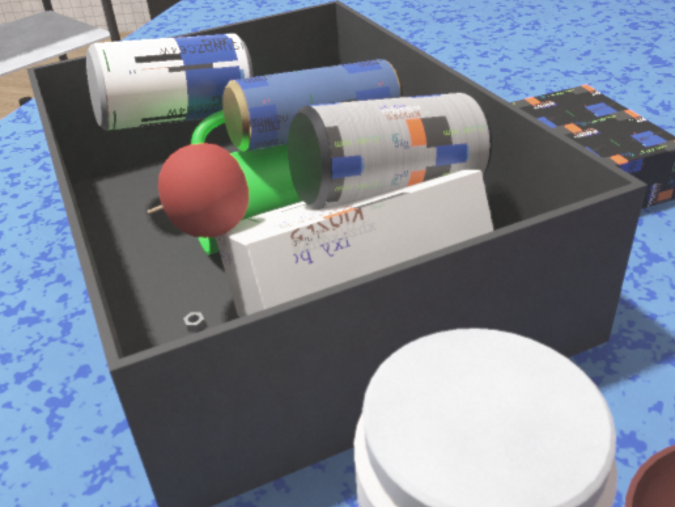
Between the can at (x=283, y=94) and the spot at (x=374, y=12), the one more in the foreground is the can at (x=283, y=94).
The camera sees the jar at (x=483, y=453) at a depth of 8.7 inches.
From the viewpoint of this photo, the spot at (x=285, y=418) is 14.5 inches away.
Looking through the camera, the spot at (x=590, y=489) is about 8.3 inches away.
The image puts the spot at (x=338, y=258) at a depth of 16.1 inches.
